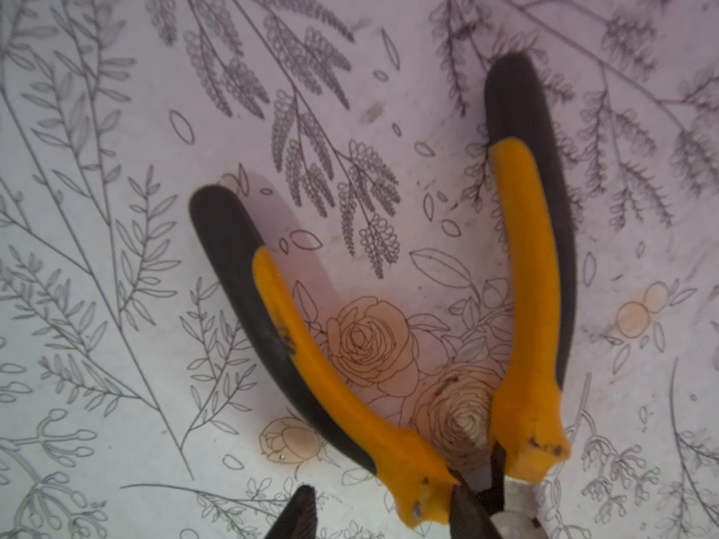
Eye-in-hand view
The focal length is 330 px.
Give the distance from the end effector fingertips to the yellow pliers at x=529, y=446. -> 4.4 centimetres.
